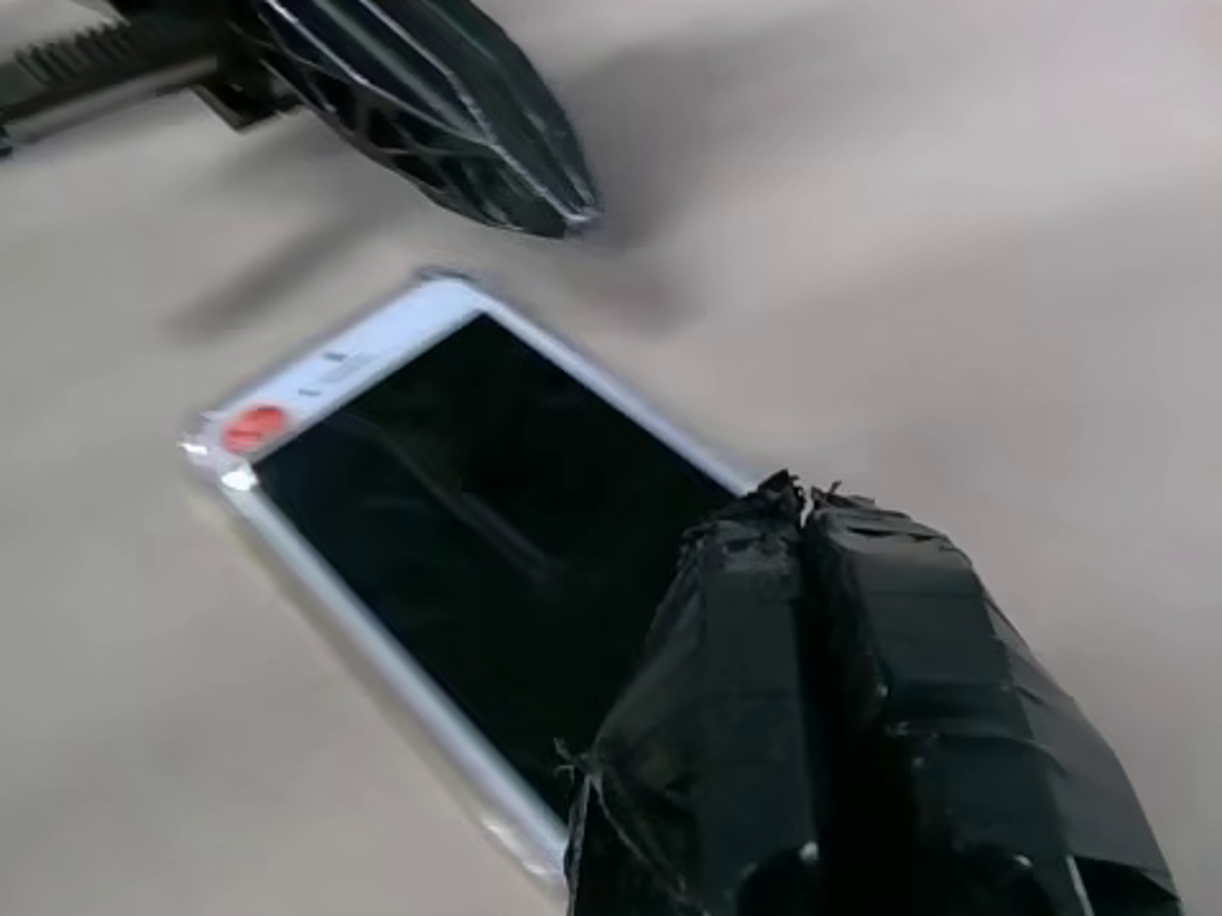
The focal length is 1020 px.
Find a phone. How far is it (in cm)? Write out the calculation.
Location: (478, 503)
Opposite edges: (360, 667), (664, 422)
Size in pixels = √((664 − 360)² + (667 − 422)²) = 390 px
Actual size ≈ 6.0 cm
Depth = focal length × actual size ÷ size in pixels = 1020 × 6.0 ÷ 390 = 15.7 cm
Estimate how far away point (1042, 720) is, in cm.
6.4
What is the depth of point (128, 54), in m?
0.168
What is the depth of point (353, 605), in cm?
15.1
